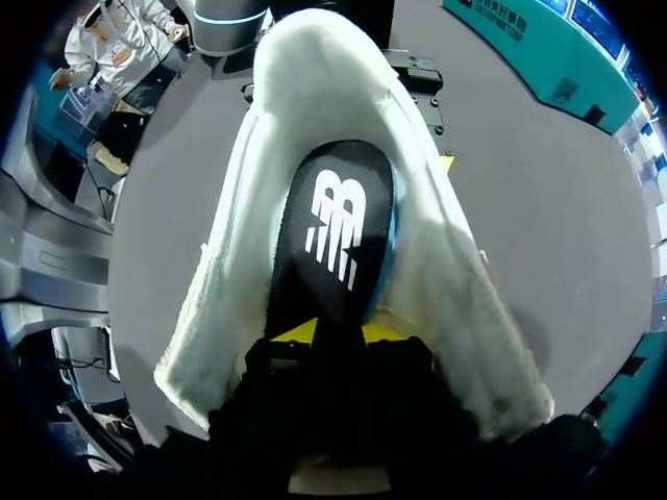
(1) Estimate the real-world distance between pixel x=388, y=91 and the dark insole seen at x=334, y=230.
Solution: 68 mm
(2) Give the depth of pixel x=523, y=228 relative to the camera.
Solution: 128 mm
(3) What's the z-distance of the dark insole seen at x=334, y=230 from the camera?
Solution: 107 mm
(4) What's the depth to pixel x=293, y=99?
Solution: 75 mm
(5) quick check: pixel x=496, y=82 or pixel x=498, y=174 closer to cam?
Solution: pixel x=498, y=174
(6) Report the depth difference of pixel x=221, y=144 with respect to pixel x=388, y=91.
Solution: 127 mm
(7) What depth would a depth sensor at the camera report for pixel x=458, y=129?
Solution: 155 mm
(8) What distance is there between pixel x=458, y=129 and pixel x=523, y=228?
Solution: 100 mm
